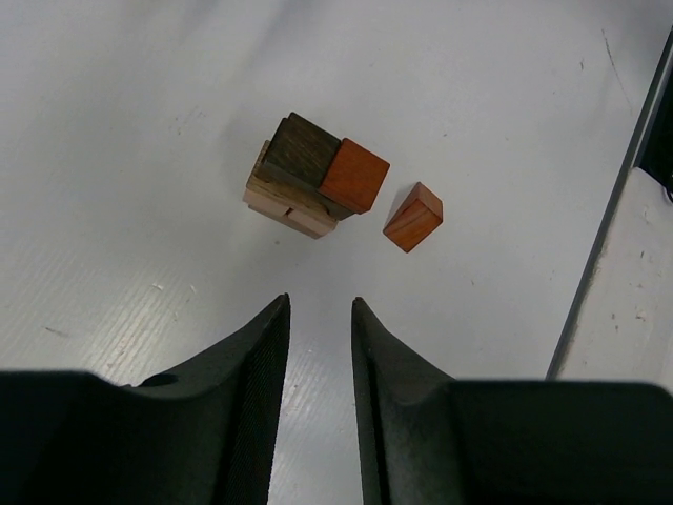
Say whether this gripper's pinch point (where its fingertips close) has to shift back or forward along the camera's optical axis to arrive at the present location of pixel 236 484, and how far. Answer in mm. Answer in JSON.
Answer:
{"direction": "back", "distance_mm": 75}

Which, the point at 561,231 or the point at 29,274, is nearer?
the point at 29,274

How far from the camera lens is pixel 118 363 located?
281 mm

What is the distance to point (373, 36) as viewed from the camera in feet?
1.188

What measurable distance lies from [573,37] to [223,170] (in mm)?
397

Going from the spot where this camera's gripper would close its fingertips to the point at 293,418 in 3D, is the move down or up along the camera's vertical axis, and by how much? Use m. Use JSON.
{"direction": "down", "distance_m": 0.107}

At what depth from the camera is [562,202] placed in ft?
1.341

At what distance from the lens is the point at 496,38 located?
403mm

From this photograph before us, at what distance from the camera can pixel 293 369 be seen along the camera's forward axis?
31.5 centimetres

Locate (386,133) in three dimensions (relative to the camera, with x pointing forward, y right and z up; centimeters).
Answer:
(35.7, 4.5, 10.6)

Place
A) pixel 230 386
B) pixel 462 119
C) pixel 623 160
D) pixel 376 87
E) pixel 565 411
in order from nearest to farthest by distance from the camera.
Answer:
pixel 565 411 < pixel 230 386 < pixel 376 87 < pixel 462 119 < pixel 623 160

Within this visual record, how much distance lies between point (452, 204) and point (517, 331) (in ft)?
0.437

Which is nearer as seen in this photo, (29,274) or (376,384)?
(376,384)

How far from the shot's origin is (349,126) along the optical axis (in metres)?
0.348

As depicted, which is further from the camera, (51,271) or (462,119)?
(462,119)

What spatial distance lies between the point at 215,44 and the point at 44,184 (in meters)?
0.162

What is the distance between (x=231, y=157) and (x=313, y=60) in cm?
11.1

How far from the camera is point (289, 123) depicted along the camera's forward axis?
0.681ft

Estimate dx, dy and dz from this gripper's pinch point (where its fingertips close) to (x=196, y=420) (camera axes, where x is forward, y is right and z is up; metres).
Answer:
(-0.097, -0.012, -0.003)

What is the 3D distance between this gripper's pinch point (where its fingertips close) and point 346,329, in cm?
18.7

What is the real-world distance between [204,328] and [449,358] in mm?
206

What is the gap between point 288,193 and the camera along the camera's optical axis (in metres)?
0.247

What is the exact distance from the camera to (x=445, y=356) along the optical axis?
0.355 meters

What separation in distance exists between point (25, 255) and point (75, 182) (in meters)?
0.058

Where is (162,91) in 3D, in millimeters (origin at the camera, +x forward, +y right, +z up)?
(305, -129, 122)

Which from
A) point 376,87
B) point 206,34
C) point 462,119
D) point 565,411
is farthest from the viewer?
point 462,119

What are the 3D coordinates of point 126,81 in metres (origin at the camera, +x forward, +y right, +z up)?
(0.298, -0.152, 0.127)
